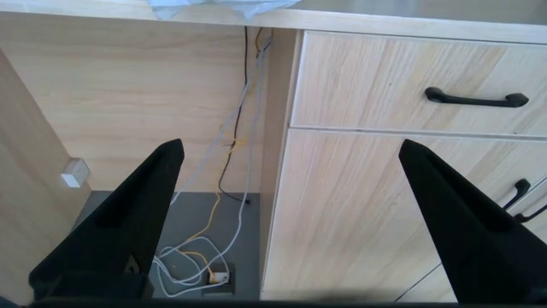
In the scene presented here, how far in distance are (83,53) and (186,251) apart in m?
0.734

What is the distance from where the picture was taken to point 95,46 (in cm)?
76.5

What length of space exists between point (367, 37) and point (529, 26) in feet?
0.503

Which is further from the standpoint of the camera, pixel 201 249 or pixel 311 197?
pixel 201 249

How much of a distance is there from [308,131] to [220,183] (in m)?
0.884

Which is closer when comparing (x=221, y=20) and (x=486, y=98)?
(x=221, y=20)

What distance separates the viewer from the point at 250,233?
1.127 meters

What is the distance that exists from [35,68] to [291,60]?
88.6cm

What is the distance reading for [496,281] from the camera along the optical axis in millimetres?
77

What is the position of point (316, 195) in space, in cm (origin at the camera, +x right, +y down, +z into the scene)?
(6.7, 5.4, 46.8)

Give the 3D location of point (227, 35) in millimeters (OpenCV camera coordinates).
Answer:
(-127, -337, 749)

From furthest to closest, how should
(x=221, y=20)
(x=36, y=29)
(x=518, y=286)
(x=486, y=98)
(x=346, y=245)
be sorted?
(x=36, y=29), (x=346, y=245), (x=486, y=98), (x=221, y=20), (x=518, y=286)

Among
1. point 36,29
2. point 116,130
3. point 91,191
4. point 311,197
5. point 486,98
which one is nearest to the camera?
point 486,98

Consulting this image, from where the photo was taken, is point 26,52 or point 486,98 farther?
point 26,52

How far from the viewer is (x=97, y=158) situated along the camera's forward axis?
3.552 ft

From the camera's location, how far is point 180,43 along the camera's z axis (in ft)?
2.508

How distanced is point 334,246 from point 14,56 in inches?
39.03

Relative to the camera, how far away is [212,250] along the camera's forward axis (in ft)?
3.547

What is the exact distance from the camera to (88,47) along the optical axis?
767 millimetres

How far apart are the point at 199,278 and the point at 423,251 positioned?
2.474ft

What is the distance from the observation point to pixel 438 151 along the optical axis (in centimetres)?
39.9

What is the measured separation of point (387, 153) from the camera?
399mm

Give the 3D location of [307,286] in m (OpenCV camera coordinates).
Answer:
(0.084, 0.331, 0.764)
